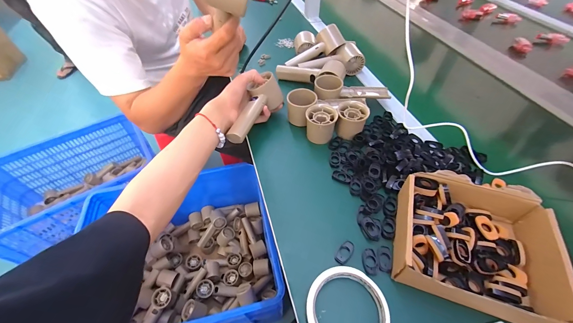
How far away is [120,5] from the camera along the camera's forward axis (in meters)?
0.50

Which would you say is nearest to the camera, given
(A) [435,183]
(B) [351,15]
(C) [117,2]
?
(A) [435,183]

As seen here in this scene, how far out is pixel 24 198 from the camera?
104.3cm

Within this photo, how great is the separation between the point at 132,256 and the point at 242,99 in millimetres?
317

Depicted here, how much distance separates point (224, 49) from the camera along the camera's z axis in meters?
0.38

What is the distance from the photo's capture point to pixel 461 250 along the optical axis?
306mm

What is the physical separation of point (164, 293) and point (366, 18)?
2.47 meters

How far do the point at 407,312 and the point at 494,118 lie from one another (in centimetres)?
119.0

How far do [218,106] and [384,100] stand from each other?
0.34 m

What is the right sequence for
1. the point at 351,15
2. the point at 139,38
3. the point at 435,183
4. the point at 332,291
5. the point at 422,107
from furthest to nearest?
the point at 351,15 > the point at 422,107 > the point at 139,38 > the point at 435,183 > the point at 332,291

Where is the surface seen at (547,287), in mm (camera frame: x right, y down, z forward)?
(291, 140, 273)

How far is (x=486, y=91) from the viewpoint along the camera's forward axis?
43.39 inches

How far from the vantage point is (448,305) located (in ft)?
0.97

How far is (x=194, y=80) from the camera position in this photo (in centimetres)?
44.7

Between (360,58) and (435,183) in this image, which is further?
(360,58)

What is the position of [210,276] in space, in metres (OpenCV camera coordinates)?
(-0.270, 0.409, 0.871)

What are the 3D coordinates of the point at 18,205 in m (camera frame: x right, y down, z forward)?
(-1.117, 0.181, 1.020)

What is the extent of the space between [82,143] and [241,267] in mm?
888

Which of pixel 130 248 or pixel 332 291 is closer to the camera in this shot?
pixel 130 248

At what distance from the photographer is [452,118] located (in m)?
1.23

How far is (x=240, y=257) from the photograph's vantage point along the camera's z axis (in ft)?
3.09

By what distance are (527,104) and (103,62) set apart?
1446 millimetres
